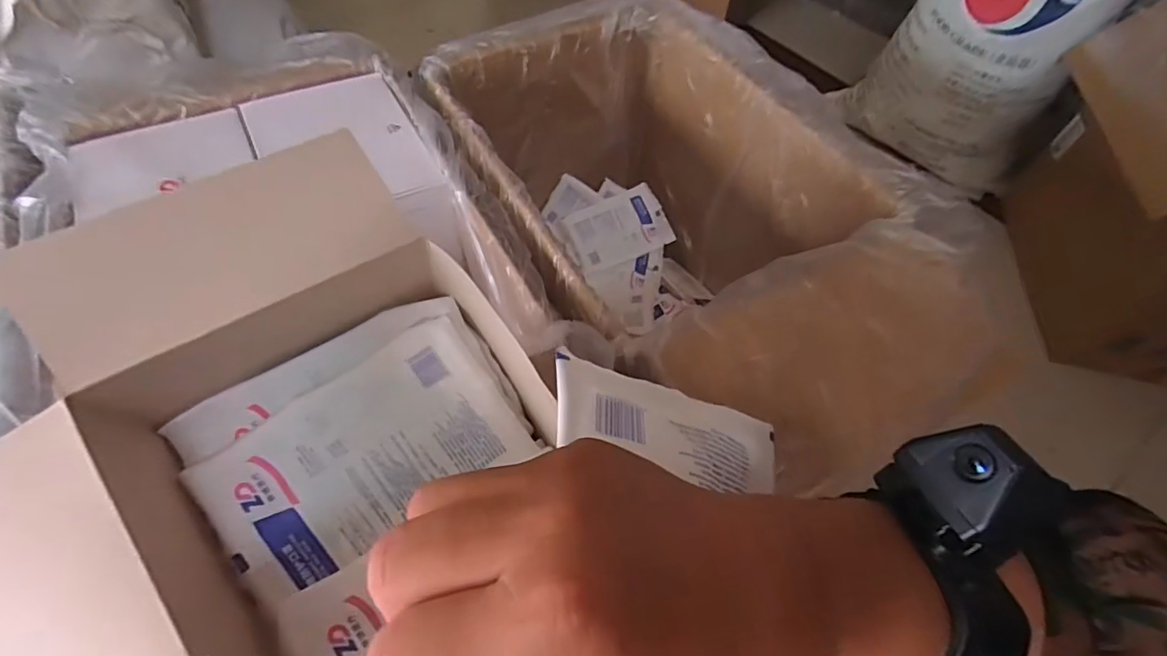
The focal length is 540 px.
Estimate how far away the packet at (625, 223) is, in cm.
105.6
